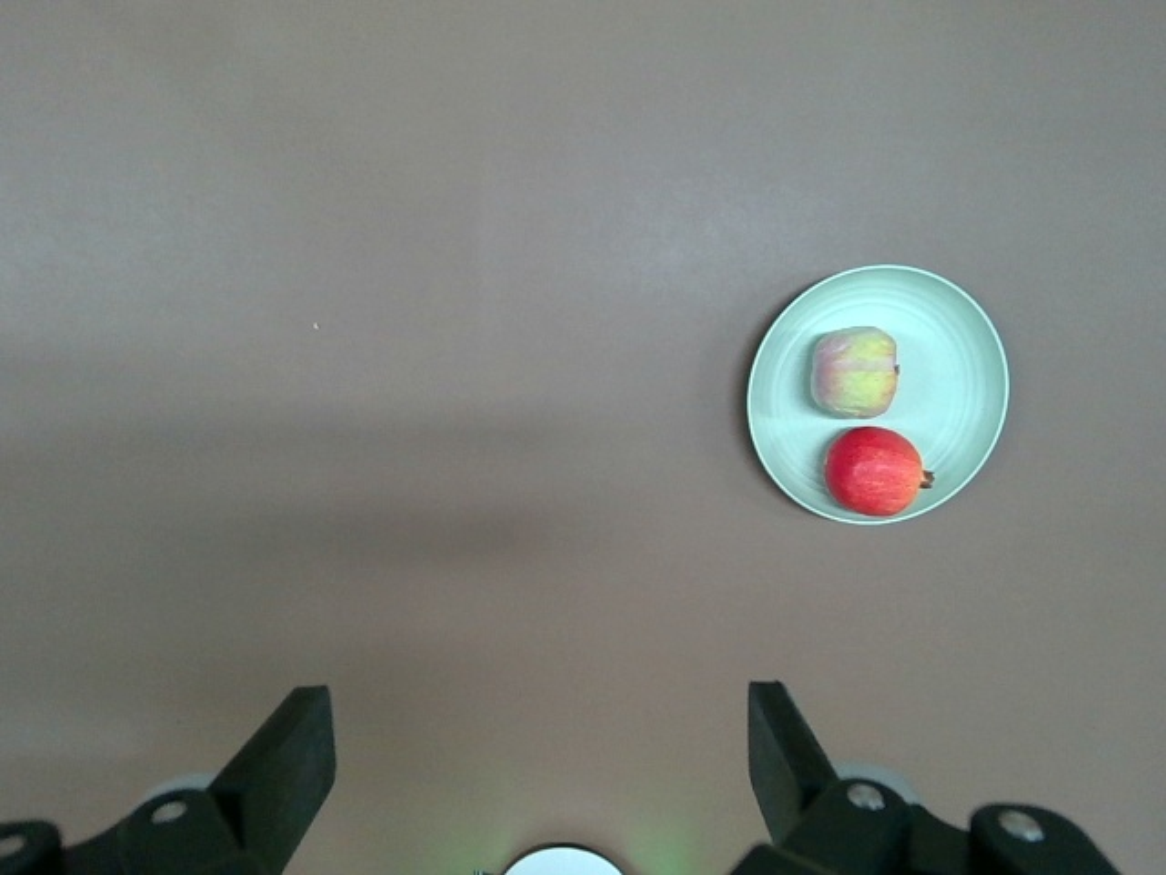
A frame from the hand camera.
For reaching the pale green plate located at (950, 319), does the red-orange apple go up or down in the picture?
up
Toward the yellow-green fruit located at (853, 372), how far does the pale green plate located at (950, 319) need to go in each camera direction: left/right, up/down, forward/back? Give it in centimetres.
left: 10.7 centimetres, then down: 5.2 centimetres, then back: 5.7 centimetres
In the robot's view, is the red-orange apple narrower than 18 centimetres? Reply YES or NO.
YES
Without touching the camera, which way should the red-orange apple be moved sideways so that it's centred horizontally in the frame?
left
